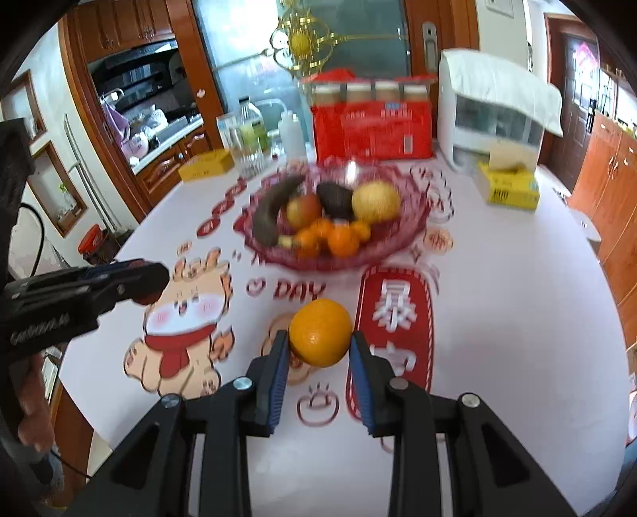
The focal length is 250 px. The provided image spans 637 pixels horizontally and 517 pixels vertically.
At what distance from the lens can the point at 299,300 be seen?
0.321 m

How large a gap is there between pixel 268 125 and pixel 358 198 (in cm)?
48.8

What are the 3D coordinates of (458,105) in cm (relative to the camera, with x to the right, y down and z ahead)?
(28.1, -33.9, 34.3)

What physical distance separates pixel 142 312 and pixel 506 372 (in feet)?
1.837

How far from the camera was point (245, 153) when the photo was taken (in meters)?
0.538

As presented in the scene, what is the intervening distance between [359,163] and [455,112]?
24.8 cm

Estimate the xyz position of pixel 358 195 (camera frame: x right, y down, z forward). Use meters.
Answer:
(0.056, -0.112, 0.333)

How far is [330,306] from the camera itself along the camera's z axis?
0.387 feet

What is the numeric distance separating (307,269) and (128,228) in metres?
1.592

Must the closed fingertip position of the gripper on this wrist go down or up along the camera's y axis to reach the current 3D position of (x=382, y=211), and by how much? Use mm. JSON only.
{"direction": "up", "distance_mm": 122}

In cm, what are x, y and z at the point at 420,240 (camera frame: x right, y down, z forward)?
(15.7, -5.1, 35.4)

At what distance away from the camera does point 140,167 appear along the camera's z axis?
106.8cm

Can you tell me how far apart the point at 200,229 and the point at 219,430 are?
0.491m

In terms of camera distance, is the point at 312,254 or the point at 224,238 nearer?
the point at 312,254

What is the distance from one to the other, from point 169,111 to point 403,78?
7.246 ft

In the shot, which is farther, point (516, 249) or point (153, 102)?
point (153, 102)

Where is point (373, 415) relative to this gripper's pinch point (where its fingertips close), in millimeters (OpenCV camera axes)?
(17, 10, -61)

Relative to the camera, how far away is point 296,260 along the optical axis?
28.1cm

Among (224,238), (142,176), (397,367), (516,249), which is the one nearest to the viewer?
(397,367)

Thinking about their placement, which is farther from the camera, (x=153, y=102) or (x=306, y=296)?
(x=153, y=102)

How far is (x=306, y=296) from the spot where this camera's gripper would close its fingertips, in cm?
19.4

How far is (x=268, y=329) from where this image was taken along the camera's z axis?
29.9cm

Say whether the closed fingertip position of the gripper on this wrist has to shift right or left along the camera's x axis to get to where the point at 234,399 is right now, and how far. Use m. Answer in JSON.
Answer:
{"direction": "left", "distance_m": 0.029}

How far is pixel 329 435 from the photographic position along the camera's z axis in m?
0.209

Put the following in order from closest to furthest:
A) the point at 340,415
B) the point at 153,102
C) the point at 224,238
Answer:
1. the point at 340,415
2. the point at 224,238
3. the point at 153,102

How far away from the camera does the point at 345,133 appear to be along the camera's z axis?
473mm

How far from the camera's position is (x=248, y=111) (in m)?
0.557
